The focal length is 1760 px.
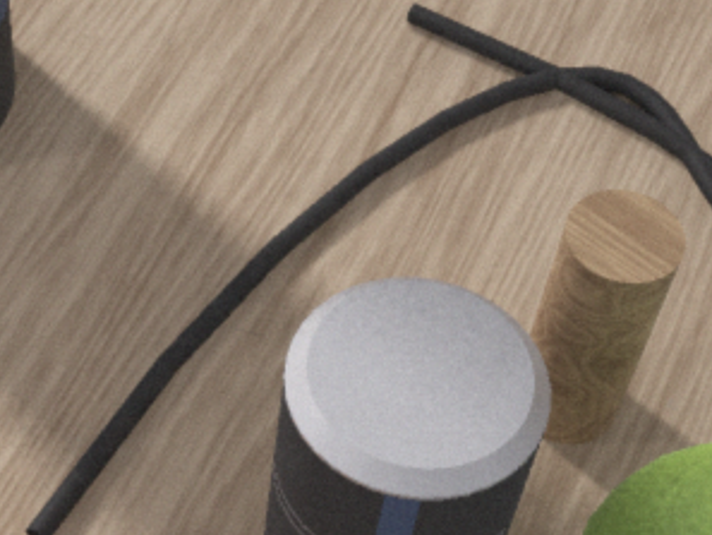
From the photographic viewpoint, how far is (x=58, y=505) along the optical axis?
468 millimetres

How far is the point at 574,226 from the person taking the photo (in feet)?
1.50

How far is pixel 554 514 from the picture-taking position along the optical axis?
1.610 feet

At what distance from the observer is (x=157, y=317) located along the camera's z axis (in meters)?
0.52

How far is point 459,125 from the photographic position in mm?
573

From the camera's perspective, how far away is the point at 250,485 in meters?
0.49
